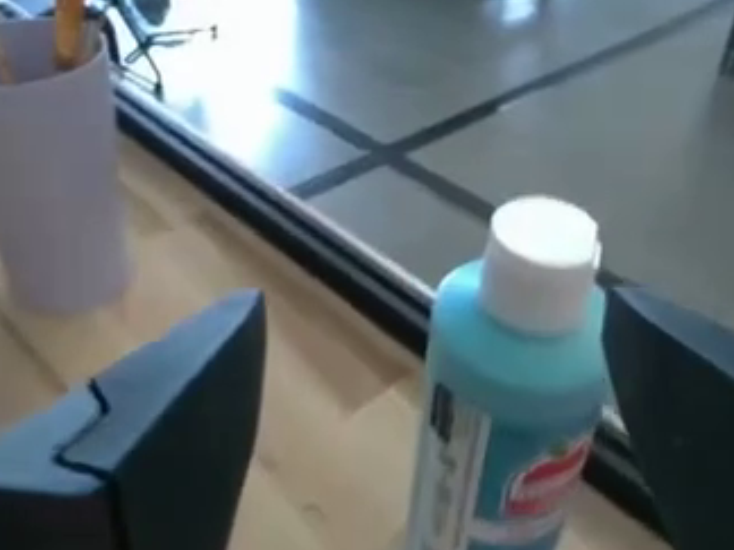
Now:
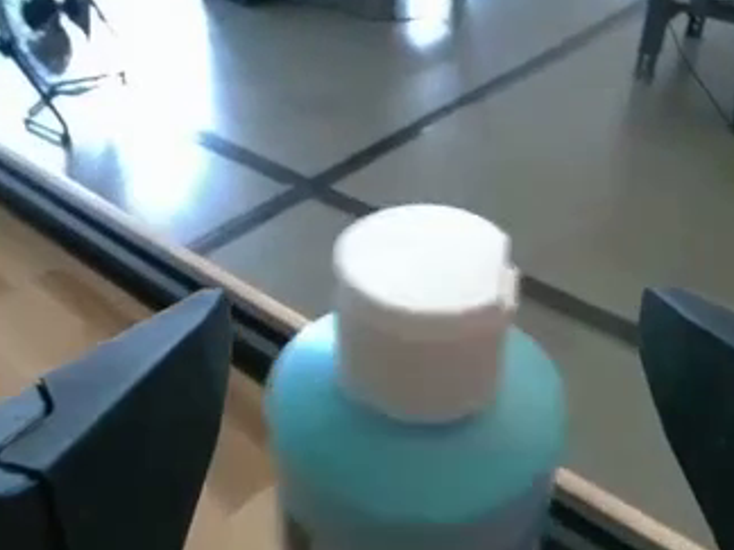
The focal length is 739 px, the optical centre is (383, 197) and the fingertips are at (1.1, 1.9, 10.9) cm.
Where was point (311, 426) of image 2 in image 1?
[463, 324]
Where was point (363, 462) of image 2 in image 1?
[494, 350]
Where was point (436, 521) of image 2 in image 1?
[536, 391]
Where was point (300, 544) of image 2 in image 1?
[443, 400]
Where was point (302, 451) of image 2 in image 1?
[456, 338]
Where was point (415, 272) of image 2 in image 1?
[543, 242]
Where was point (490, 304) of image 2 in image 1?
[584, 264]
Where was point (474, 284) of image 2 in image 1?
[574, 252]
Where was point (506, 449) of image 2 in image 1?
[582, 356]
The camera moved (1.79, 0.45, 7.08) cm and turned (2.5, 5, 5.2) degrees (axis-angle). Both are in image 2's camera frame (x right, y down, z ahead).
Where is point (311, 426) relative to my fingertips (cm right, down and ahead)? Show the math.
In image 1: (463, 324)
Lens distortion: small
Corrected for the turn = (463, 324) rotated by (-2.5, -5, -5.2) degrees = (411, 352)
Parallax in x = 411 - 311 = 100 px
Pixels from centre = 411 - 383 = 28 px
Depth = (focal length · move right - pixels from centre · move ahead) / parallax = (739 · 1.79 - 28 · 7.08) / 100 = (1322.81 - 198.24) / 100 = 1124.57 / 100 = 11.2 cm
Right of the camera = (x - centre x) · depth / focal length = (311 - 383) · 11.2 / 739 = -1.1 cm
Down from the camera = (y - centre y) · depth / focal length = (426 - 197) · 11.2 / 739 = 3.5 cm
From the fingertips = (right, down, depth) - fingertips = (-1.1, 3.5, 11.2) - (1.1, 1.9, 10.9) = (-2.2, 1.6, 0.3) cm
Between the fingers? maybe
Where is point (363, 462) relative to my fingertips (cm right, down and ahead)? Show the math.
In image 1: (494, 350)
Lens distortion: small
Corrected for the turn = (494, 350) rotated by (-2.5, -5, -5.2) degrees = (444, 374)
Parallax in y = 374 - 462 = -88 px
Pixels from centre = 374 - 197 = 177 px
Depth = (focal length · move down - pixels from centre · move ahead) / parallax = (739 · 0.45 - 177 · 7.08) / (-88) = (332.55 - 1253.16) / (-88) = -920.61 / (-88) = 10.5 cm
Right of the camera = (x - centre x) · depth / focal length = (363 - 383) · 10.5 / 739 = -0.3 cm
Down from the camera = (y - centre y) · depth / focal length = (462 - 197) · 10.5 / 739 = 3.8 cm
From the fingertips = (right, down, depth) - fingertips = (-0.3, 3.8, 10.5) - (1.1, 1.9, 10.9) = (-1.4, 1.9, -0.4) cm
Between the fingers? maybe
